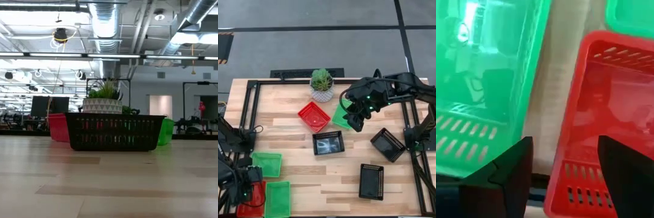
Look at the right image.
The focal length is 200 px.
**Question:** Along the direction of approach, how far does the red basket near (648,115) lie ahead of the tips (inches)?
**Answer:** 2.3

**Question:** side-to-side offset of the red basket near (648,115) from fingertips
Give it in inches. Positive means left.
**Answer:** -3.0

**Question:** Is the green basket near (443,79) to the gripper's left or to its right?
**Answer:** left

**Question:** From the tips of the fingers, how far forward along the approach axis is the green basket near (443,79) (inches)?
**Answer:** 2.2

